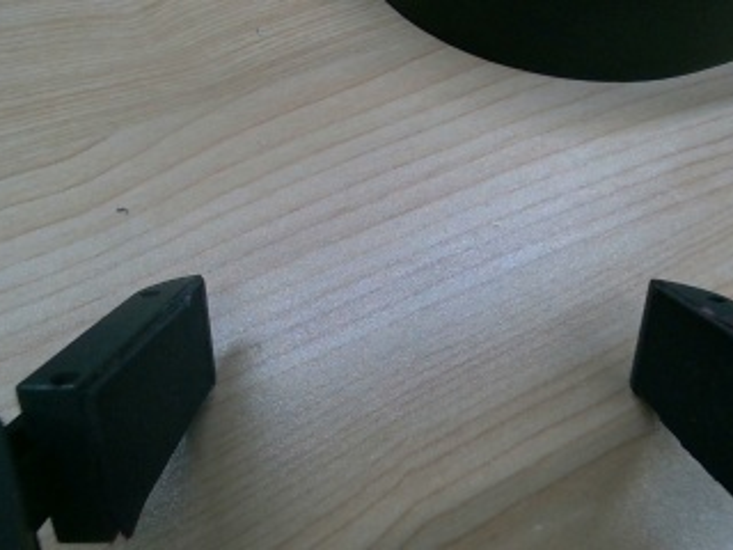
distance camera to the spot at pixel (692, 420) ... 7.3cm.
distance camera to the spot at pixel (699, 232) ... 11.8cm.
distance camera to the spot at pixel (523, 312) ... 10.9cm.
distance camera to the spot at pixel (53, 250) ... 11.6cm.
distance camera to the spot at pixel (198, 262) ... 11.5cm.
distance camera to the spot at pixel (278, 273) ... 11.3cm.
